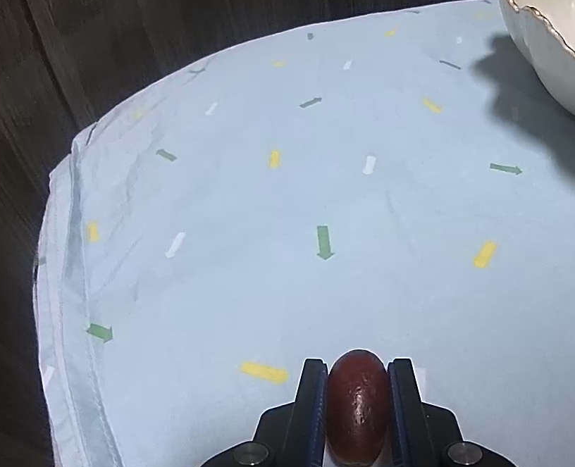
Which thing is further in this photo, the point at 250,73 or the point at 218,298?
the point at 250,73

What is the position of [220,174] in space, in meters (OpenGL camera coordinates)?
(-0.034, 0.030, -0.216)

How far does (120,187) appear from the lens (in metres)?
0.223

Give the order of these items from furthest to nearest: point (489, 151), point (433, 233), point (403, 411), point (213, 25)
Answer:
point (213, 25), point (489, 151), point (433, 233), point (403, 411)

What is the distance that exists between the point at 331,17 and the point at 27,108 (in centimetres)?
49.6

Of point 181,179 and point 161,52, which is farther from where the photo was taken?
point 161,52

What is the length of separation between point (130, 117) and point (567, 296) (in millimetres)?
277

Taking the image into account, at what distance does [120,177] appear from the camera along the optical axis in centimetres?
22.9

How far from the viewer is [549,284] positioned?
141 millimetres

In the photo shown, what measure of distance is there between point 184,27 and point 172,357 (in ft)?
1.277

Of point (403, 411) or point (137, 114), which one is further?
point (137, 114)

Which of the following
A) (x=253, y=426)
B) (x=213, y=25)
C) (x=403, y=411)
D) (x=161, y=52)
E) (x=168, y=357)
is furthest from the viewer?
(x=213, y=25)

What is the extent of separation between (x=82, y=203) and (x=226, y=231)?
3.69 inches

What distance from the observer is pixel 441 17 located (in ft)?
1.089

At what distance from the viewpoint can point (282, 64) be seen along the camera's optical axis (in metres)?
0.299

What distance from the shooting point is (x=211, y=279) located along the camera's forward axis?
16.8 cm

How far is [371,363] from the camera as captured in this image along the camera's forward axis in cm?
11.7

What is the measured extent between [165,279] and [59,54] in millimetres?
273

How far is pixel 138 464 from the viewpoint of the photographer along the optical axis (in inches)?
4.71

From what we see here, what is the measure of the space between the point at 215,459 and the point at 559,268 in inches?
5.61

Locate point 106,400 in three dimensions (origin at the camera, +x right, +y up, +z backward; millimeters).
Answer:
(-66, -57, -136)

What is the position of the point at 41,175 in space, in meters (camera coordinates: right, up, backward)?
(-0.222, 0.054, -0.341)

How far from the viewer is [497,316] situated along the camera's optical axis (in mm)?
136
